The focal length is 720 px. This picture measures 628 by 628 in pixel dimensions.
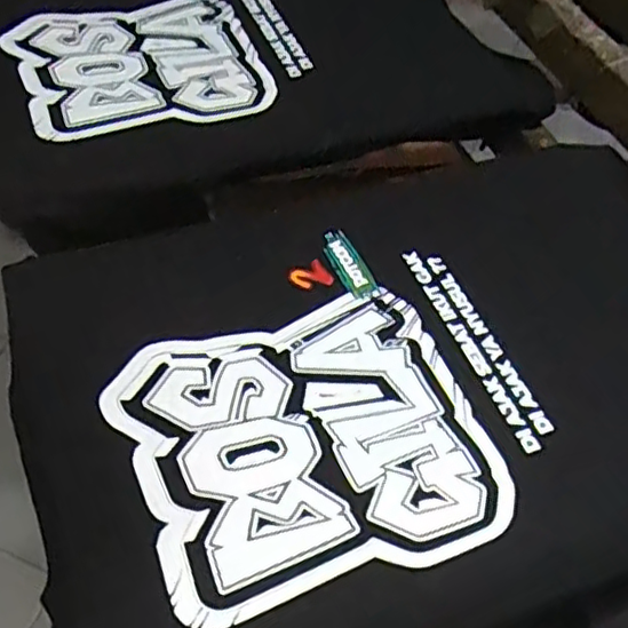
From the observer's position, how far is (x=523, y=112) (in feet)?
2.85

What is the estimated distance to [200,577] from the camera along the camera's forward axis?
18.76 inches

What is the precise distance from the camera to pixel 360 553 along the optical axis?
0.50 meters

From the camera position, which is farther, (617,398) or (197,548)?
(617,398)

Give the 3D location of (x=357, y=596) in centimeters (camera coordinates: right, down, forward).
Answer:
(2.9, 18.9, 48.5)

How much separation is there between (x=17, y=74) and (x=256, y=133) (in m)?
0.25

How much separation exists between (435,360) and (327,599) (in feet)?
0.70

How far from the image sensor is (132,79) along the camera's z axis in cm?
75.7

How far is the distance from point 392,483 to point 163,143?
42.2 cm

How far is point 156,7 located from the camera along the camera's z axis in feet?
2.73

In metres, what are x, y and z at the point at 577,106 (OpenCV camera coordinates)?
(0.314, -0.248, 0.882)

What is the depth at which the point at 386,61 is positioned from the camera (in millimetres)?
809

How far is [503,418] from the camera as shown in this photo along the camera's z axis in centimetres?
58.2

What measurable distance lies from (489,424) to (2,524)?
3.846 ft

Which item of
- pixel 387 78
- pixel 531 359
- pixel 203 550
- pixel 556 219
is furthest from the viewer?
pixel 387 78

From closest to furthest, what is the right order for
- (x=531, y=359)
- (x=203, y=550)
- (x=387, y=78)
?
(x=203, y=550)
(x=531, y=359)
(x=387, y=78)

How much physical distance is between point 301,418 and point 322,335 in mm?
80

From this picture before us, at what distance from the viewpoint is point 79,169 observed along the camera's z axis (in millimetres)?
726

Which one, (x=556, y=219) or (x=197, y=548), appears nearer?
(x=197, y=548)

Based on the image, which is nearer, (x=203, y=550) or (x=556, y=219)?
(x=203, y=550)

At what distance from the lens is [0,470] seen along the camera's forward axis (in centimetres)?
146.2

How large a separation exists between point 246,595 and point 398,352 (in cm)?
23.3

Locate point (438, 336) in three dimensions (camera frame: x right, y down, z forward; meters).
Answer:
(0.105, 0.019, 0.620)
